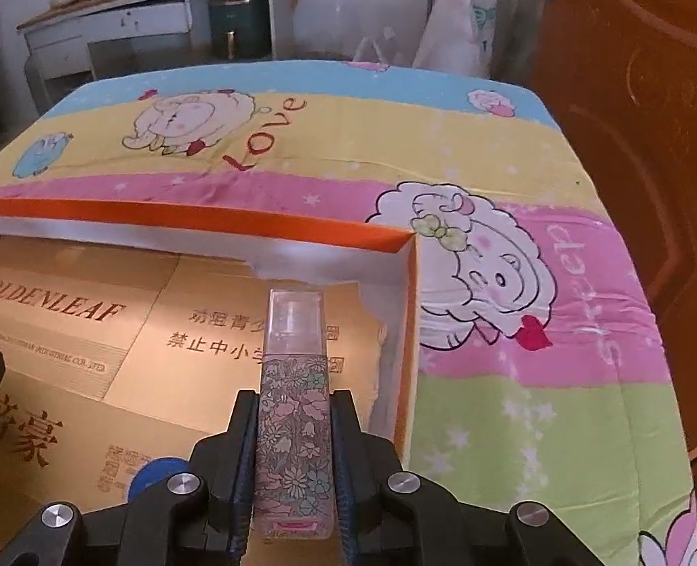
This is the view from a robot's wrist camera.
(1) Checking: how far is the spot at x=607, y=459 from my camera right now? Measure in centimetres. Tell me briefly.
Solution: Approximately 13.9 cm.
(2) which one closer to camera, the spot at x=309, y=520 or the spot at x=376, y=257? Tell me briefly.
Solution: Going with the spot at x=309, y=520.
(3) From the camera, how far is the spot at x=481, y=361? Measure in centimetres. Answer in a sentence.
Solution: The depth is 17.1 cm.
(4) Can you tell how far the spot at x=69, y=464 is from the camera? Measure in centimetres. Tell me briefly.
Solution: Somewhere near 12.1 cm.
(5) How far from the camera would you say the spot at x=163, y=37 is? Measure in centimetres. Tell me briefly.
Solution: Roughly 149.5 cm from the viewpoint.
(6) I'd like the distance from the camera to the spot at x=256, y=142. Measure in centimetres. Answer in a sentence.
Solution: It's roughly 27.7 cm from the lens.
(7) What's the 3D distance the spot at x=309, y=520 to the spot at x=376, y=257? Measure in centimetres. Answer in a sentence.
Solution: It's about 11.3 cm.
